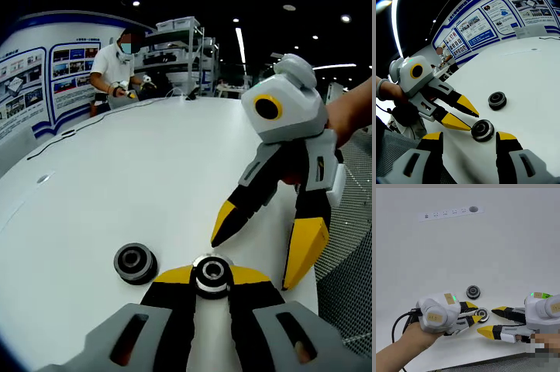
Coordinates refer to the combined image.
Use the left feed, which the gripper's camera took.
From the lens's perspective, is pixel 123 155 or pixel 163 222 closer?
pixel 163 222

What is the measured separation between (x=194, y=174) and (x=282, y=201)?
0.519 ft

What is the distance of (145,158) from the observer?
1.180 feet

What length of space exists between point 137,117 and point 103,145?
0.38 meters

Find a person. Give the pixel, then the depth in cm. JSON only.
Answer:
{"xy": [116, 66], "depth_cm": 111.2}

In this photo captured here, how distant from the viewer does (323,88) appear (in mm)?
3583

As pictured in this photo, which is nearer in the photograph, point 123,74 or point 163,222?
point 163,222

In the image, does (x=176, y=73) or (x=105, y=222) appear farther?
(x=176, y=73)

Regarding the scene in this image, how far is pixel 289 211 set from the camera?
20.6 cm

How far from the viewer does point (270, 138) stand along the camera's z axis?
0.15 meters

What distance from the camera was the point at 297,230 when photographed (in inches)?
3.42

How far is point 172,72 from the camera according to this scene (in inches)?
88.89

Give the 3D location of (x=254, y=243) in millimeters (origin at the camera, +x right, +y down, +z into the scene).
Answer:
(78, 67, 171)

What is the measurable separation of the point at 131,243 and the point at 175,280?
0.10 metres

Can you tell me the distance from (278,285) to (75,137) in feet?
2.79

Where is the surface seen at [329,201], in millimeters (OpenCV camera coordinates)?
(99, 11, 81)

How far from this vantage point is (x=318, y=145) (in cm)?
10.2

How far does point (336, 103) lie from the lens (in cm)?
12.1
